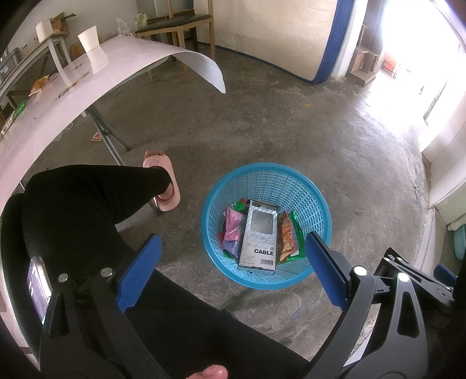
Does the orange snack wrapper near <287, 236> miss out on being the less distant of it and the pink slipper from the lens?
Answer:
no
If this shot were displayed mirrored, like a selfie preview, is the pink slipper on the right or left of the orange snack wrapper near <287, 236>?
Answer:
right
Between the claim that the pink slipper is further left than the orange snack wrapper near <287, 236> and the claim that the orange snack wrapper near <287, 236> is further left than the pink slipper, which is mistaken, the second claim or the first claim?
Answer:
the second claim
